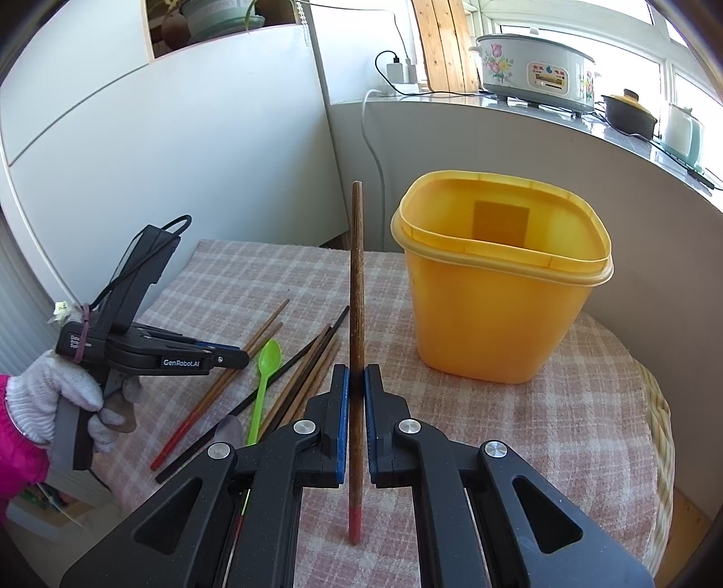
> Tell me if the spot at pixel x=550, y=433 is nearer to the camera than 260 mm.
yes
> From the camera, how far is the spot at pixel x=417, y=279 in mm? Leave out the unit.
166
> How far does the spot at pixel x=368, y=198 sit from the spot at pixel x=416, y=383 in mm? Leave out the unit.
423
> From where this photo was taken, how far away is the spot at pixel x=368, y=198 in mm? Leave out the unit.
542
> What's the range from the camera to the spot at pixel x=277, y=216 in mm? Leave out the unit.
539
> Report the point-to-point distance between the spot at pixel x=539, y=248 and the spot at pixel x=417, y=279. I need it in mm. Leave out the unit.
130
